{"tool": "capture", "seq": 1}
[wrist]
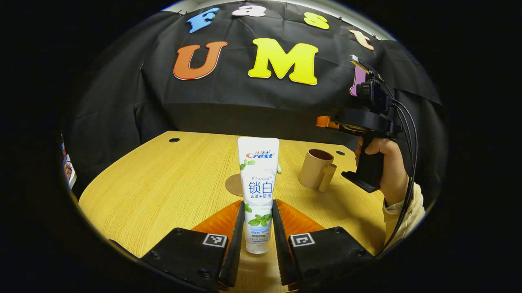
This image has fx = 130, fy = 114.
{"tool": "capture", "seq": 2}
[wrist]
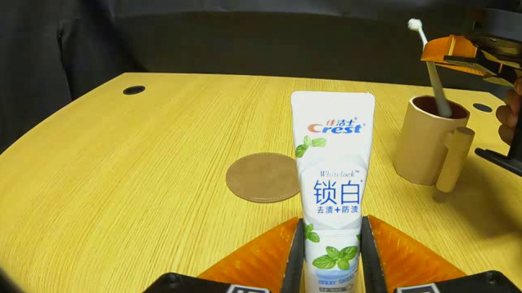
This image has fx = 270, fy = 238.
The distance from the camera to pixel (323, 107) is 10.6 centimetres.
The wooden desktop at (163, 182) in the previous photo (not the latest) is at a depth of 24.1 centimetres.
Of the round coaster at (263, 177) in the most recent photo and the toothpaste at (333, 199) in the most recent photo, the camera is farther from the round coaster.
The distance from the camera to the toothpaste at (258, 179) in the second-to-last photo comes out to 11.7 centimetres.
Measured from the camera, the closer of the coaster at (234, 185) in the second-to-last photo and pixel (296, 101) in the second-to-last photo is the coaster at (234, 185) in the second-to-last photo.
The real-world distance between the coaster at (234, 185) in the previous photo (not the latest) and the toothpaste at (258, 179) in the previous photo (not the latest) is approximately 19.2 centimetres.
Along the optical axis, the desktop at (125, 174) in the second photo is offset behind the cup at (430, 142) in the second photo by 6.1 centimetres.
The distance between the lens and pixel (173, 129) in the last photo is 37.5 centimetres.
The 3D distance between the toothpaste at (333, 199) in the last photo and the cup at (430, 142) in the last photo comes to 17.1 centimetres.
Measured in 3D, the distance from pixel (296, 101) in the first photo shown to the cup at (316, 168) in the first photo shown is 42.1 centimetres.
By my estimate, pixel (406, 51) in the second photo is 49.8 centimetres from the camera.
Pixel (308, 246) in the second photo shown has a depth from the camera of 12.8 centimetres.
